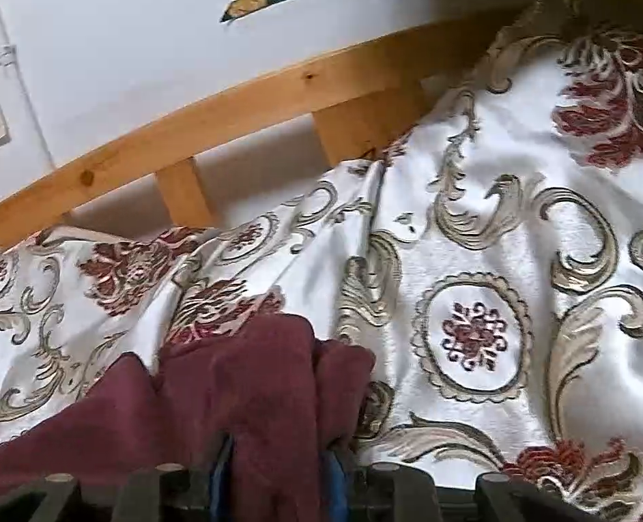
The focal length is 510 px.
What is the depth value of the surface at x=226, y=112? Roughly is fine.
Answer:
52 cm
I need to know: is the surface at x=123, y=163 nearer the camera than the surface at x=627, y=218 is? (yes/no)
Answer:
No
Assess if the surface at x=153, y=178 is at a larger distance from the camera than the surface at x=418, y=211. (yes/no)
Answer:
Yes
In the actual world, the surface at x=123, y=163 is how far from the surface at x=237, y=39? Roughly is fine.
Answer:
20 cm
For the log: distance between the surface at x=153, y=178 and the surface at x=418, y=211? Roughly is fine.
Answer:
34 cm
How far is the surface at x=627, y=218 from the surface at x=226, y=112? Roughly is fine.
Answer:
41 cm
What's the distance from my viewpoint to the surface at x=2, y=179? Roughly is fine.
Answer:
63 cm
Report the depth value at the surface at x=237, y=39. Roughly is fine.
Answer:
56 cm
